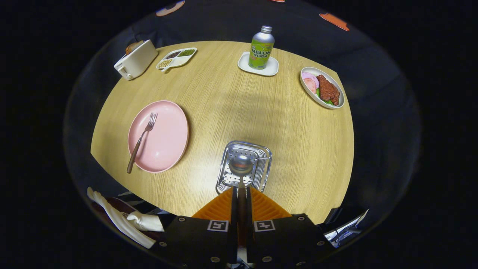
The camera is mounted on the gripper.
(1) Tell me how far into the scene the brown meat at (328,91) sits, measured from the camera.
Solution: ~30.3 cm
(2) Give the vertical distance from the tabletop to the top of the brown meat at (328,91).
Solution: ~3.8 cm
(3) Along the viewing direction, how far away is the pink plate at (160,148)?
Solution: ~26.0 cm
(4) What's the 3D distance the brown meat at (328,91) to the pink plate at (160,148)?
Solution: ~54.1 cm
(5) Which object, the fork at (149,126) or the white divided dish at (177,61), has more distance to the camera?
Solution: The white divided dish
